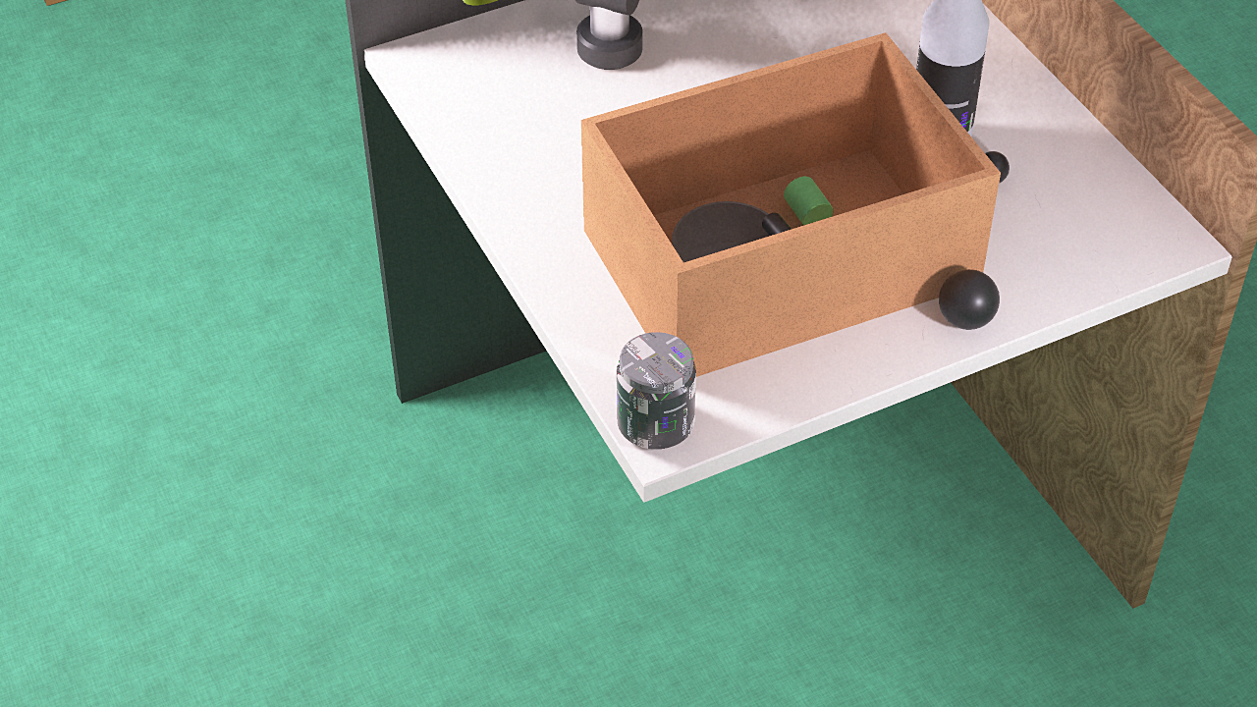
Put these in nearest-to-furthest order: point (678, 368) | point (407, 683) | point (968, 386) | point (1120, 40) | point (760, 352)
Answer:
point (678, 368) < point (760, 352) < point (1120, 40) < point (407, 683) < point (968, 386)

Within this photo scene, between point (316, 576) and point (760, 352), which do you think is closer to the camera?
point (760, 352)

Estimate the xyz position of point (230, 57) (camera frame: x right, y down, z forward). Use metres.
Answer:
(-0.710, -0.528, 3.677)

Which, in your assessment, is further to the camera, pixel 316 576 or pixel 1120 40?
pixel 316 576

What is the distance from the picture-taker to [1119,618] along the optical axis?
285.1 centimetres

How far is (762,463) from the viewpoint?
9.972ft

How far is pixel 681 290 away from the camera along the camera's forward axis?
6.996ft

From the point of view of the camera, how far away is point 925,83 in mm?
2313

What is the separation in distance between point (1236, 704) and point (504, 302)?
1180 mm

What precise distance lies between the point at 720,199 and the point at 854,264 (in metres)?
0.263

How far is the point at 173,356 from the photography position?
318.8cm

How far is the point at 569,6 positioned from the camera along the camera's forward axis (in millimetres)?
2682

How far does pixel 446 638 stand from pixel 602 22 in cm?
87.6

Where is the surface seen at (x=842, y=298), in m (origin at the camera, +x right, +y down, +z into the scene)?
(0.233, -0.061, 2.252)

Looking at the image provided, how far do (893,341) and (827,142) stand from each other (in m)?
0.296

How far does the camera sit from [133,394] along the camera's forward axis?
3.137m

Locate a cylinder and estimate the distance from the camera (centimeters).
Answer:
(807, 200), 237.3 centimeters

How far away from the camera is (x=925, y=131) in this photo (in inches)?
91.64
